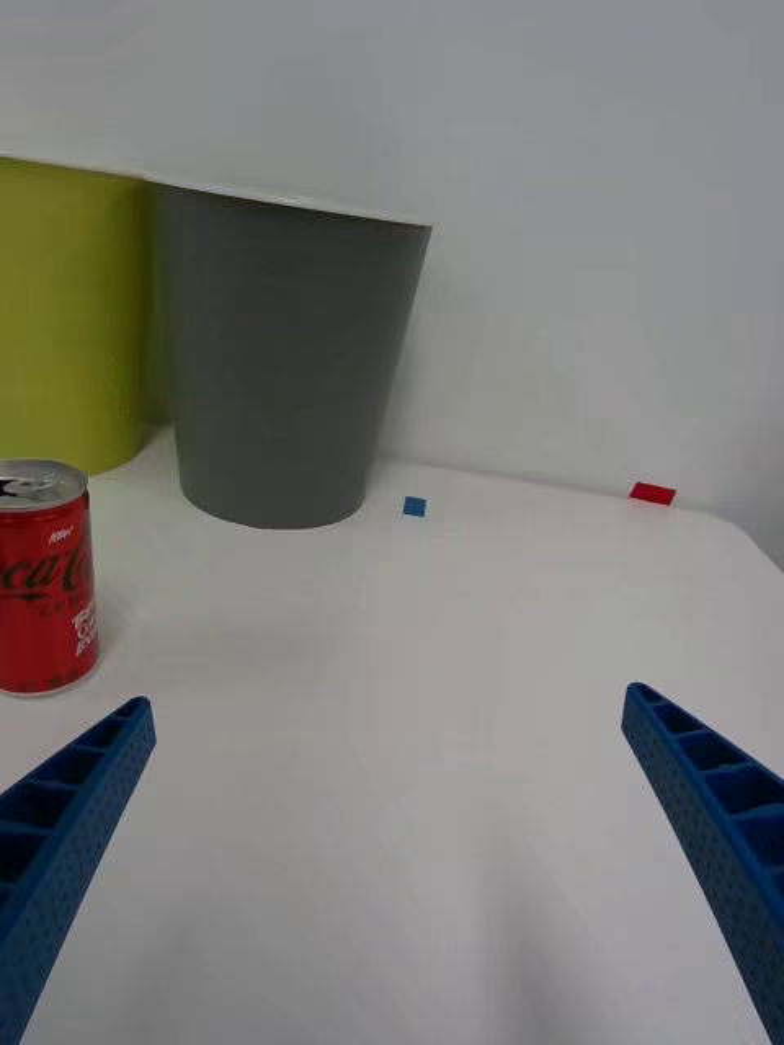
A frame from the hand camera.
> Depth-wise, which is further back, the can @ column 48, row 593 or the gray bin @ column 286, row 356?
gray bin
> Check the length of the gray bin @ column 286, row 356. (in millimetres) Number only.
225
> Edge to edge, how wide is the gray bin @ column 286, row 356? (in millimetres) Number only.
159
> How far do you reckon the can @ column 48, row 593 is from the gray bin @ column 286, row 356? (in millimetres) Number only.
218
